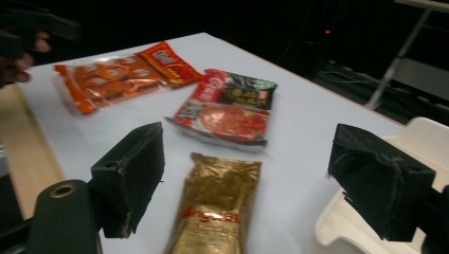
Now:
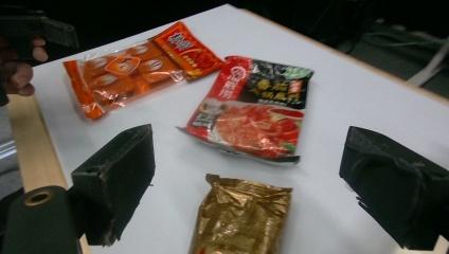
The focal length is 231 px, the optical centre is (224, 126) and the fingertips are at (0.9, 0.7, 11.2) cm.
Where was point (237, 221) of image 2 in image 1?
[218, 187]
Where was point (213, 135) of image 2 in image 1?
[196, 125]
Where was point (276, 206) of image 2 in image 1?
[249, 175]
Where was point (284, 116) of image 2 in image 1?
[254, 113]
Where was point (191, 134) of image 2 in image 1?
[177, 124]
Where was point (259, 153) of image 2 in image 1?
[235, 138]
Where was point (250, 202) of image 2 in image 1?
[228, 173]
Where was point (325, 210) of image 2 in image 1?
[287, 183]
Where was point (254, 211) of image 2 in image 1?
[231, 179]
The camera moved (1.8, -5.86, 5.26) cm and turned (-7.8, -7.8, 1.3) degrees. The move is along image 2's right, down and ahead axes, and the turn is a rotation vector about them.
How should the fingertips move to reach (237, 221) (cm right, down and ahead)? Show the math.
Match in image 1: (218, 187)
Lens distortion: small
Corrected for the turn = (218, 187) rotated by (7.8, 7.8, -1.3) degrees = (250, 154)
Parallax in y = 154 - 221 = -67 px
Pixels from centre = 154 - 126 = 28 px
Depth = (focal length * move down - pixels from centre * move ahead) / parallax = (231 * (-5.86) - 28 * 5.26) / (-67) = (-1353.66 - 147.28) / (-67) = -1500.94 / (-67) = 22.4 cm
Right of the camera = (x - centre x) * depth / focal length = (237 - 224) * 22.4 / 231 = 1.3 cm
Down from the camera = (y - centre y) * depth / focal length = (221 - 126) * 22.4 / 231 = 9.2 cm
From the fingertips = (right, down, depth) - fingertips = (1.3, 9.2, 22.4) - (0.9, 0.7, 11.2) = (0.4, 8.5, 11.2) cm
Would closing now pinch that exact spot? no
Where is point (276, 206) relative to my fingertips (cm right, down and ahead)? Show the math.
Match in image 1: (249, 175)
Lens distortion: small
Corrected for the turn = (249, 175) rotated by (7.8, 7.8, -1.3) degrees = (281, 143)
Parallax in y = 143 - 206 = -63 px
Pixels from centre = 143 - 126 = 17 px
Depth = (focal length * move down - pixels from centre * move ahead) / parallax = (231 * (-5.86) - 17 * 5.26) / (-63) = (-1353.66 - 89.42) / (-63) = -1443.08 / (-63) = 22.9 cm
Right of the camera: about 5.3 cm
Down from the camera: about 8.0 cm
From the fingertips = (right, down, depth) - fingertips = (5.3, 8.0, 22.9) - (0.9, 0.7, 11.2) = (4.4, 7.3, 11.7) cm
Would closing now pinch that exact spot? no
